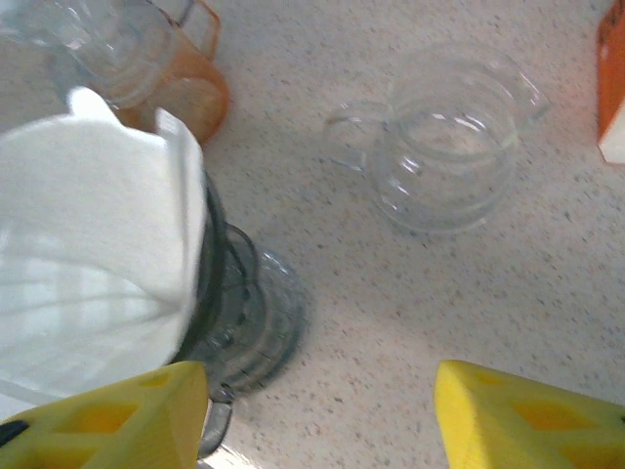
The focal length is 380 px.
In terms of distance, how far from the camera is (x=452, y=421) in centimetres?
8.2

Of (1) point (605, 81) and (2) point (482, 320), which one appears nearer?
(2) point (482, 320)

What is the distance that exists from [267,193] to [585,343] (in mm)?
252

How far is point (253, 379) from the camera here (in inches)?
10.72

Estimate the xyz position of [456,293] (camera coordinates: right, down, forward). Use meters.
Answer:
(0.101, 0.039, 0.271)

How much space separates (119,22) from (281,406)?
0.27 metres

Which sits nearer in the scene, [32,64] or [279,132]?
[279,132]

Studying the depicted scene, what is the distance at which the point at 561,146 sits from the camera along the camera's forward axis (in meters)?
0.29

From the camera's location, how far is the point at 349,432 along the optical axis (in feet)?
0.83

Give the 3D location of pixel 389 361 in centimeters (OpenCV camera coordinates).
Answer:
(5.2, 8.5, 26.3)

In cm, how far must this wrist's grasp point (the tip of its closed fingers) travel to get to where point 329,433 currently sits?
18.8

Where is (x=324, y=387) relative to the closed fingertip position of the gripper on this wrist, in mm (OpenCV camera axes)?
(6, 69, 171)

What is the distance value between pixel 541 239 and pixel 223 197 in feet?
0.81

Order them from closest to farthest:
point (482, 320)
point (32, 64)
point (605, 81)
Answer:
point (482, 320) → point (605, 81) → point (32, 64)

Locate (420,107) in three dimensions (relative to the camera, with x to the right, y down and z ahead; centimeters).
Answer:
(9.0, -11.0, 32.2)

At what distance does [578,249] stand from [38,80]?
528 mm

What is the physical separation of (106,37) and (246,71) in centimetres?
15.3

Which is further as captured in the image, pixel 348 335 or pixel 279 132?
pixel 279 132

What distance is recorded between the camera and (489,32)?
0.34m

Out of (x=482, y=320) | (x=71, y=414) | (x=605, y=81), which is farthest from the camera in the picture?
(x=605, y=81)

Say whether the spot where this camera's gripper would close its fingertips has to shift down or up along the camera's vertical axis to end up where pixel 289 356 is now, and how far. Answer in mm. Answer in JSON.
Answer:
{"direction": "down", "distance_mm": 50}

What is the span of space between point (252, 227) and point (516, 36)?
281mm

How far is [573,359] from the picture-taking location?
0.25 metres

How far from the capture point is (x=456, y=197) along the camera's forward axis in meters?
0.29

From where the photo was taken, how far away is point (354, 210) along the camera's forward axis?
11.89 inches

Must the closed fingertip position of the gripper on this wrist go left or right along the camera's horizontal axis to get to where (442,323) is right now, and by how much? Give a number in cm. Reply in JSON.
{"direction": "right", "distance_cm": 8.8}

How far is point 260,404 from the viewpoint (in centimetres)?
26.7
